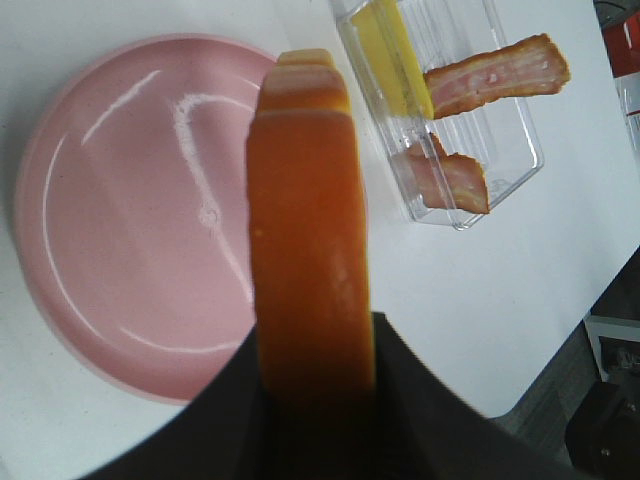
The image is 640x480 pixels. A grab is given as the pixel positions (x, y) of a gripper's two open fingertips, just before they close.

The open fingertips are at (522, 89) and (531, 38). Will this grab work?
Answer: No

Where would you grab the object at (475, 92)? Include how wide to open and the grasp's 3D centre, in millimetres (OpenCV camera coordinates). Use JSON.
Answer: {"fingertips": [[516, 35], [538, 104]], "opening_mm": 60, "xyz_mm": [175, -123, 416]}

